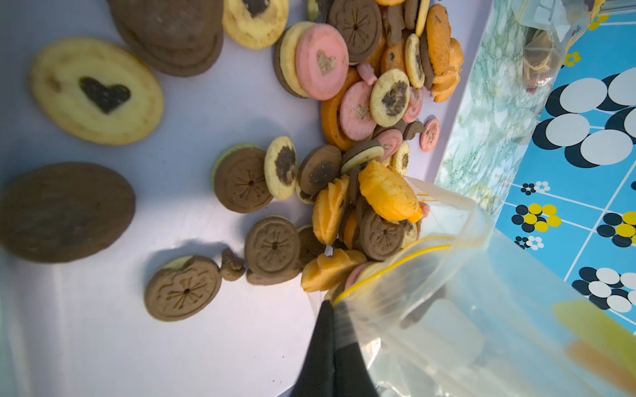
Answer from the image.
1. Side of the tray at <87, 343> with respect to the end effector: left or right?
I'd say left.
